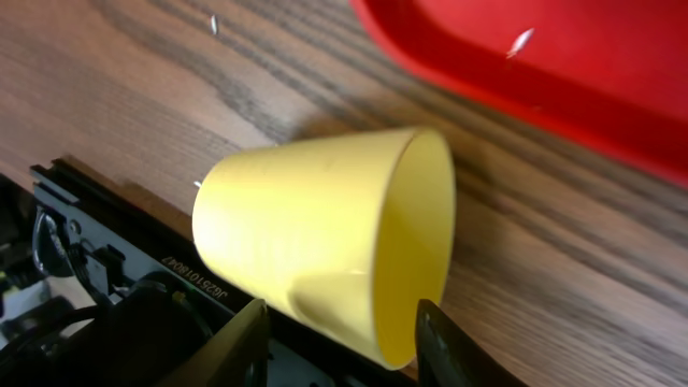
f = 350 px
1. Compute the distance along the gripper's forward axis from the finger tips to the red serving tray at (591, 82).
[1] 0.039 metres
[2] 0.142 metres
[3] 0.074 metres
1
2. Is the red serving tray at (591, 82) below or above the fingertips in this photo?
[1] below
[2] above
2
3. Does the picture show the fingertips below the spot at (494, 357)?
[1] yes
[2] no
2
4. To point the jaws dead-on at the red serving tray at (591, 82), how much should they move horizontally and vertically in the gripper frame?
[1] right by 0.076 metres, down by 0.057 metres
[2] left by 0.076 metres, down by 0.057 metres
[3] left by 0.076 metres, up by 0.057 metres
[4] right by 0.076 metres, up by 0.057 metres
4
